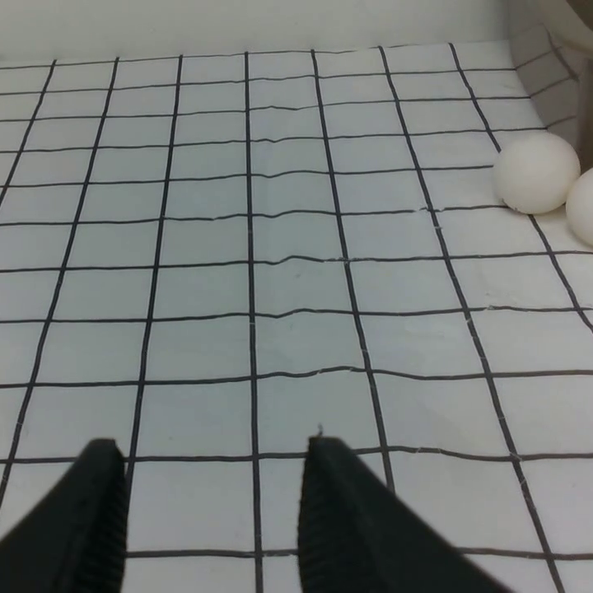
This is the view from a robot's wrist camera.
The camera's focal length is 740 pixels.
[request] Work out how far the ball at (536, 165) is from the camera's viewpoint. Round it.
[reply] 37 cm
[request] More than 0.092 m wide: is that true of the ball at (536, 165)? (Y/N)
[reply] N
